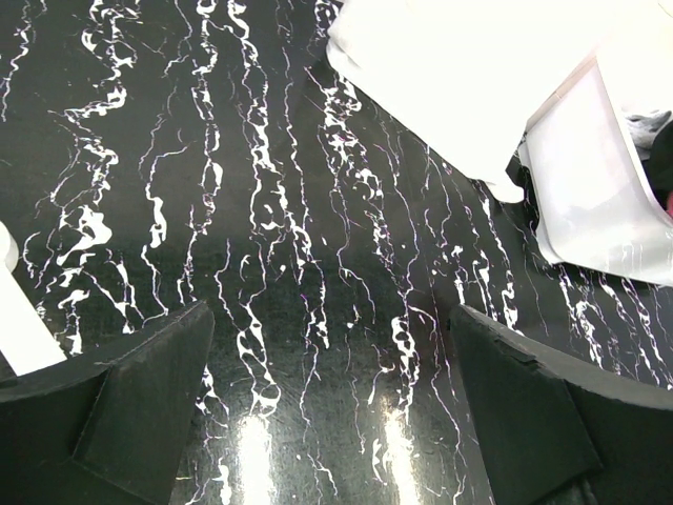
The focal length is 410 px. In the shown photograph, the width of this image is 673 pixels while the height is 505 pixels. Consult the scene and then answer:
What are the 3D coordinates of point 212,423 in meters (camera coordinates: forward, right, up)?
(0.338, -0.104, -0.138)

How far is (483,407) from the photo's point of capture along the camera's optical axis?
0.119 m

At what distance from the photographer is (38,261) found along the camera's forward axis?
13.02 inches

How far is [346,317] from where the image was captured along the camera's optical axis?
0.425 metres

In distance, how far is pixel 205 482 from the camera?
32.0cm

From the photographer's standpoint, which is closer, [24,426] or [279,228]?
[24,426]

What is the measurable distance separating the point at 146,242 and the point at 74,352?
0.356 ft

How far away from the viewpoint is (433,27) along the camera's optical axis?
48.3cm

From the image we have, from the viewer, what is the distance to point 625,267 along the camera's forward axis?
58.0cm

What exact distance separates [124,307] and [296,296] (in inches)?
6.05

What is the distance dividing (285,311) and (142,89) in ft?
0.917

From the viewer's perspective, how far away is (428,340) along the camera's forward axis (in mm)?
455

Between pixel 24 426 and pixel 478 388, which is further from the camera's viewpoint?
pixel 478 388

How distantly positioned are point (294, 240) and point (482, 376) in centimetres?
33.1

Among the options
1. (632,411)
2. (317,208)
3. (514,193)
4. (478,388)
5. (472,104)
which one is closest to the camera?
(632,411)

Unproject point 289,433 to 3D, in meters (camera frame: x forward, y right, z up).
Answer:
(0.359, -0.042, -0.156)

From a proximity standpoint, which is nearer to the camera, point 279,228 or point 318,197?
point 279,228

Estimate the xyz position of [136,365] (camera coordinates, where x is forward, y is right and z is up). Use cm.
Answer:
(9.4, -4.7, -2.5)

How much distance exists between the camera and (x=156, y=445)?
10.6 cm

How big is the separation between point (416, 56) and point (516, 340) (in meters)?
0.493

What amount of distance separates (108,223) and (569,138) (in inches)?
22.49

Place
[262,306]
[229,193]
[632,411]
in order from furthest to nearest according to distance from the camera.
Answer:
[229,193] > [262,306] > [632,411]

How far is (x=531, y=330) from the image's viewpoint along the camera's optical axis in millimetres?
522
